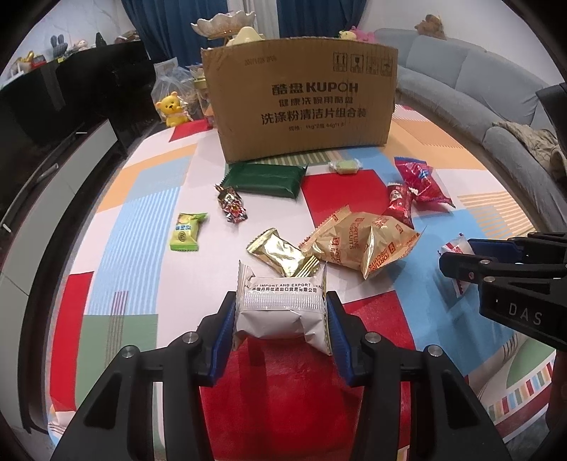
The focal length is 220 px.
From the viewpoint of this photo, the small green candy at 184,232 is 18.8cm away.
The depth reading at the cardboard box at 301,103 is 21.0cm.
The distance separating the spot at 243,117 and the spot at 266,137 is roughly 3.9cm.
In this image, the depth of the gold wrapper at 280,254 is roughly 16.5cm.
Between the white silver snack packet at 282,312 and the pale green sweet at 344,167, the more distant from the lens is the pale green sweet.
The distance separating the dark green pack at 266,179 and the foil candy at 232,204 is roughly 5.0cm.
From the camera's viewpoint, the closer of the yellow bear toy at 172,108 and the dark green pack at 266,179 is the dark green pack.
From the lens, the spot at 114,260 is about 19.1cm away.
